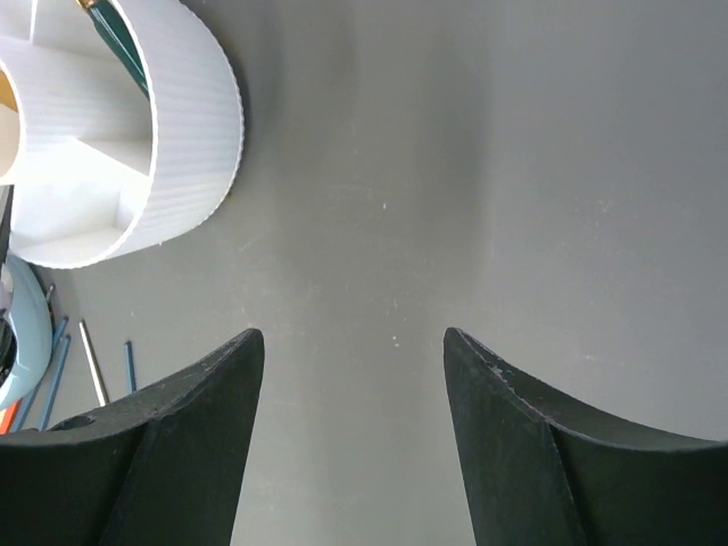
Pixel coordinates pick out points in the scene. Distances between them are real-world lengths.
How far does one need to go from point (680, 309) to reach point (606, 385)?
5.7cm

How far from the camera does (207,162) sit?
22.7 cm

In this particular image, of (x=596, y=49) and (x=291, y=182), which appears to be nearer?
(x=596, y=49)

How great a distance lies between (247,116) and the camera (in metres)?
0.275

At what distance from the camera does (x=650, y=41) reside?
0.206 metres

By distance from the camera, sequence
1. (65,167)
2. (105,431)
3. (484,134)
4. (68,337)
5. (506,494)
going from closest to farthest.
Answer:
(105,431), (506,494), (65,167), (484,134), (68,337)

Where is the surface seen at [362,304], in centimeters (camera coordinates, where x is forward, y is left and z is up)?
(28.6, 0.1, -1.8)

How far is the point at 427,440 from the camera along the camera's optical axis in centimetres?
30.0

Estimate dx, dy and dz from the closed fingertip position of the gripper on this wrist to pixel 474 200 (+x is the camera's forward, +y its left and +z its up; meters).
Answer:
(0.100, -0.066, 0.063)

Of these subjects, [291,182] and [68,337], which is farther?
[68,337]

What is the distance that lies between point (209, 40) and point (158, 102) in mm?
73

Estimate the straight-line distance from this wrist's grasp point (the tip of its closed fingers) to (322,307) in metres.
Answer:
0.149

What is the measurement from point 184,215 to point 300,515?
25.5cm

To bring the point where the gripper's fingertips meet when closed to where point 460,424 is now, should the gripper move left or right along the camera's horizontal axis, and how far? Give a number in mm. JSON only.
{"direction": "right", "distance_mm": 31}

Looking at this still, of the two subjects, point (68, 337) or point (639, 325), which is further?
point (68, 337)

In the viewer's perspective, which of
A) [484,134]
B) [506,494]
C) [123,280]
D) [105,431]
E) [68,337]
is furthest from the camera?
[68,337]

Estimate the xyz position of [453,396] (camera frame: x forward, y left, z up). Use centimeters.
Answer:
(13.4, -2.7, -3.6)

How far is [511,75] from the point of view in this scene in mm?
227

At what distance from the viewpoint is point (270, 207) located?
287mm

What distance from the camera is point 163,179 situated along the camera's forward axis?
20.0cm

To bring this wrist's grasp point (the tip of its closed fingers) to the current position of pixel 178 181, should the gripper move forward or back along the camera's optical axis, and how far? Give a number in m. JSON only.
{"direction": "forward", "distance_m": 0.061}

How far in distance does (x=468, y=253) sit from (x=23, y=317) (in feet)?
1.107

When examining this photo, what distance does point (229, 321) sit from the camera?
0.321 meters

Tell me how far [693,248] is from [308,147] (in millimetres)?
215

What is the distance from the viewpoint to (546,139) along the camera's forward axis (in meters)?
0.230

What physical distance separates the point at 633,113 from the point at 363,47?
0.143m

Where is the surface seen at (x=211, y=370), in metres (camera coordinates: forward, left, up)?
(0.102, 0.035, -0.021)
